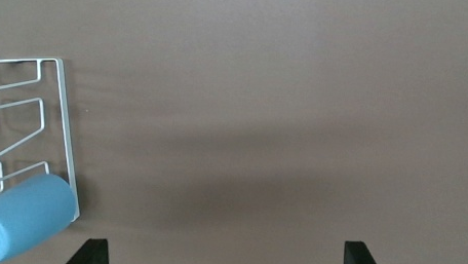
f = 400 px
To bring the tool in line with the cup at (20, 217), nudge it left.
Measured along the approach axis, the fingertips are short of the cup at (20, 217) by 25cm.
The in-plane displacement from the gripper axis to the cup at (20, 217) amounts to 24cm left and 9cm down.
